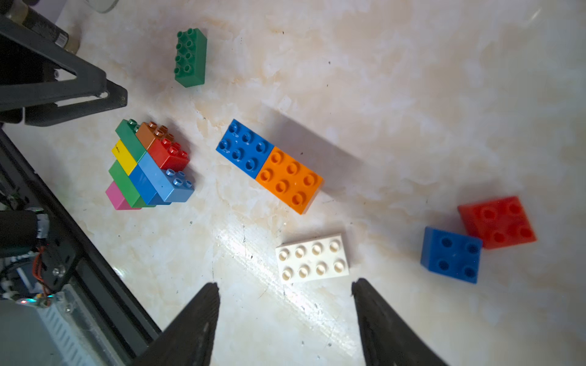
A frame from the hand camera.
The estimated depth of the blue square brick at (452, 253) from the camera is sixteen centimetres.
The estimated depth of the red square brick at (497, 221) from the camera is sixteen centimetres.
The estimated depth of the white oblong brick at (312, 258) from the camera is nineteen centimetres.
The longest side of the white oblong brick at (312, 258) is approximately seven centimetres.
